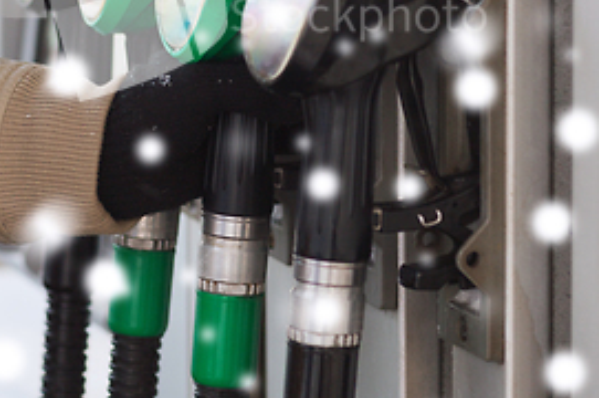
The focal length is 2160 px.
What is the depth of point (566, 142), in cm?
136.1
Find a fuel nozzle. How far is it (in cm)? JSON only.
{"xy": [343, 98], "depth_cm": 128.2}
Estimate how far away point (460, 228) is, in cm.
138.5
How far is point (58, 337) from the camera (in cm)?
155.6
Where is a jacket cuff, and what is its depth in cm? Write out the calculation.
Pixel: (47, 162)
Opposite edges: (40, 237), (49, 71)
Size in the image = sqrt((49 - 40)**2 + (237 - 71)**2) = 166 px
Actual size ~ 10.5 cm
Distance from the camera = focal length * actual size / size in the image = 2160 * 10.5 / 166 = 136.6 cm
